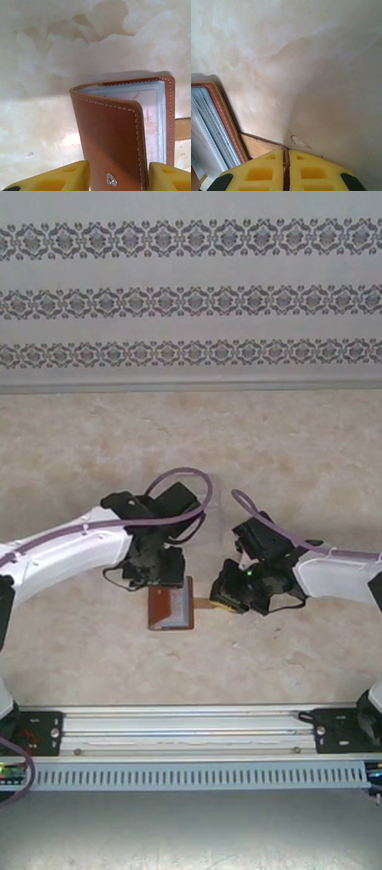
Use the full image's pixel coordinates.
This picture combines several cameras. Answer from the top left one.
The brown card holder @ (112, 132): how far above or below the gripper axis, as the wrist camera sees it? Answer in inches. Answer in a sentence.
Answer: Measured in the wrist cam image, the brown card holder @ (112, 132)'s vertical distance from the end effector's aim line is 0.6 inches up.
Along the gripper's pointing direction, how far is the fingertip plane from the brown card holder @ (112, 132)? Answer in inches. Answer in a sentence.
Answer: Along where the gripper points, the separation between its tips and the brown card holder @ (112, 132) is 0.5 inches.
